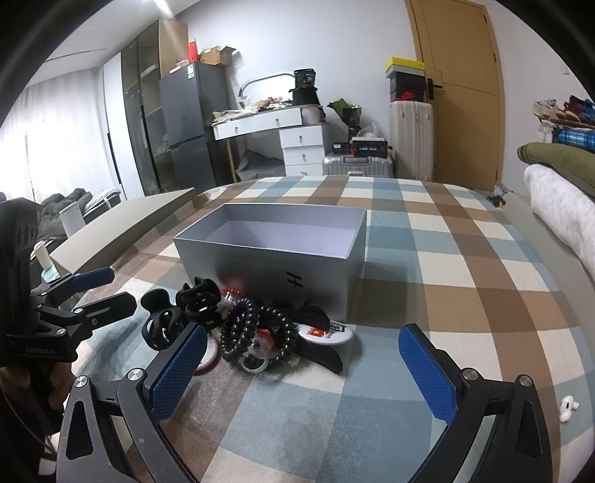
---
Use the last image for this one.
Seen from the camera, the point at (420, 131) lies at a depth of one hundred twenty-seven centimetres.
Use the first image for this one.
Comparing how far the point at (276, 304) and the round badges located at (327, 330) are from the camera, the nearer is the round badges located at (327, 330).
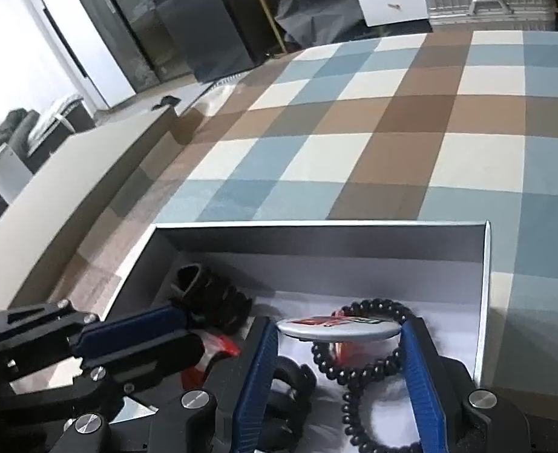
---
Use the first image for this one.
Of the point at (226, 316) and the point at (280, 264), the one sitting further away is the point at (226, 316).
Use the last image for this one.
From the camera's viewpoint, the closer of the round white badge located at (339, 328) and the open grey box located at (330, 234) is the round white badge.
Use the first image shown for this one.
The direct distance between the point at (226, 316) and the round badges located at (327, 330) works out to ten centimetres.
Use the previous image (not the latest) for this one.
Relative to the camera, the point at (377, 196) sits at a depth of forty-four centimetres.
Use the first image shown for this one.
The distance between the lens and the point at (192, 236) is twenty-four centimetres.
